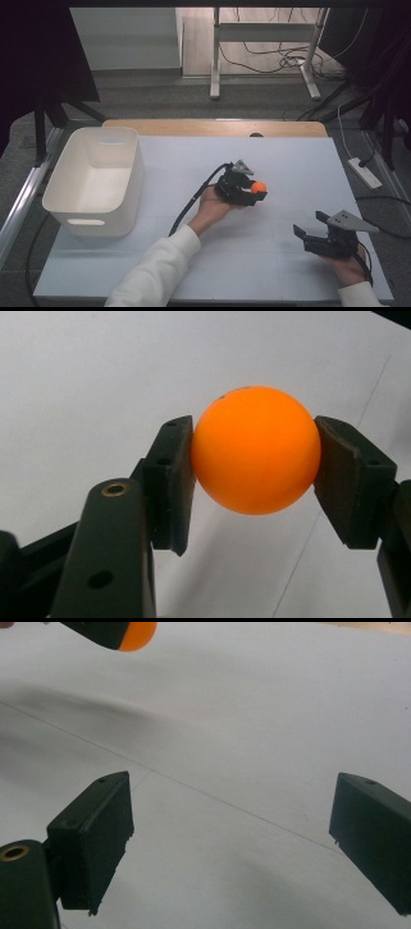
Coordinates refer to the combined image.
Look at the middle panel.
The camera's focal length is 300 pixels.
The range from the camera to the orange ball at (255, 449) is 8.5 cm.
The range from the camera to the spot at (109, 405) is 19.3 cm.
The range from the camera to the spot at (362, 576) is 15.2 cm.
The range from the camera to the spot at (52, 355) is 20.9 cm.
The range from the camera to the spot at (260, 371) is 22.8 cm.
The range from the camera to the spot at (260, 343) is 24.7 cm.
